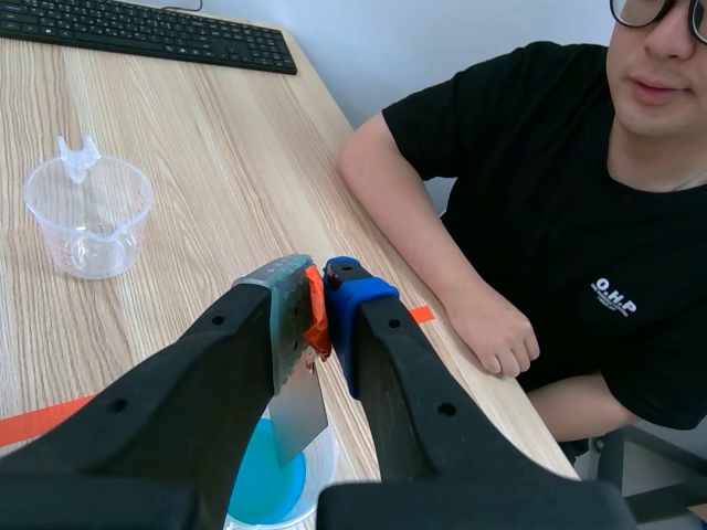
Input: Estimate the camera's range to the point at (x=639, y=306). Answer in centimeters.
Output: 51.6
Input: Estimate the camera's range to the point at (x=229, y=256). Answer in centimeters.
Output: 48.0
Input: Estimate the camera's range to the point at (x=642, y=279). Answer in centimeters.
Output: 50.3
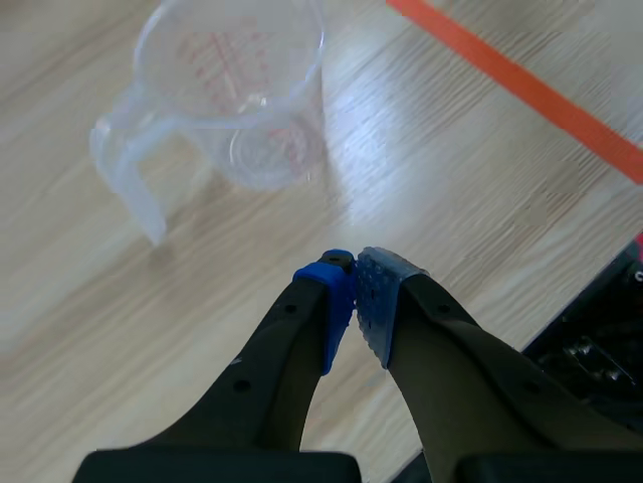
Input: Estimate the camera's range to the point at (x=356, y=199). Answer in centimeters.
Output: 24.6
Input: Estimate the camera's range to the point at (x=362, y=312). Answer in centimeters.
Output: 12.9
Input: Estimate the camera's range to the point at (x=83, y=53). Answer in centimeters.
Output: 31.3
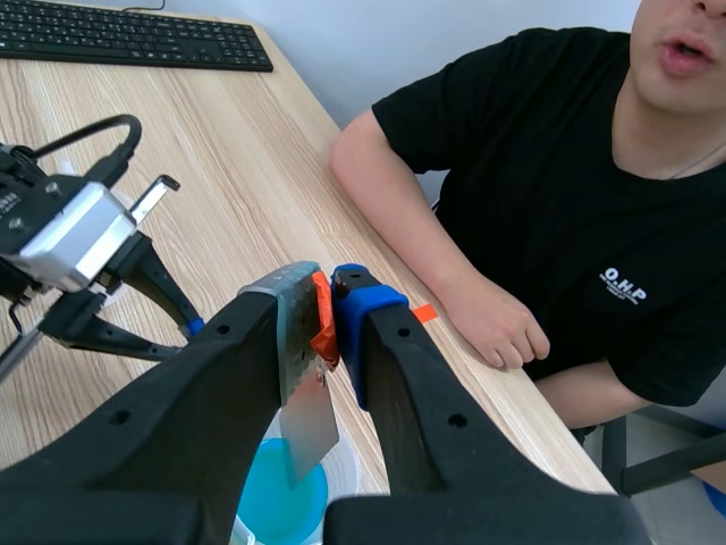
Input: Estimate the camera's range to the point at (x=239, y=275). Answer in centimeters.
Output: 47.9
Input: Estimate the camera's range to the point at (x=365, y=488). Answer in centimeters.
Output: 39.3
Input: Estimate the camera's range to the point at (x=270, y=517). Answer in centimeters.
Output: 33.5
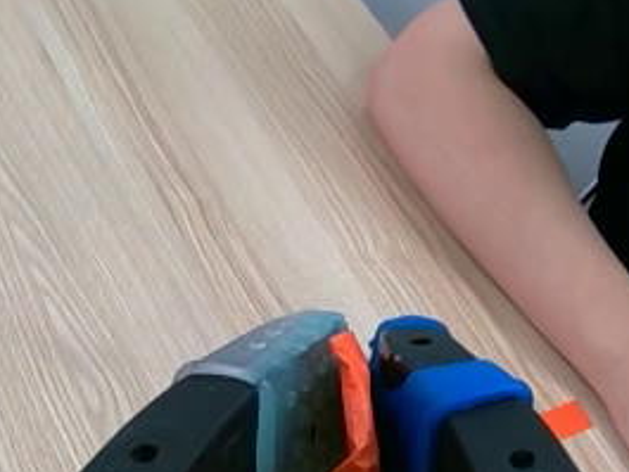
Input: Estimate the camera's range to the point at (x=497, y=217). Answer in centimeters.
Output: 55.7
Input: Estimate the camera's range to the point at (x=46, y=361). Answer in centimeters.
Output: 46.5
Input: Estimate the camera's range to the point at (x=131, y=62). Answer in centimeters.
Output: 62.9
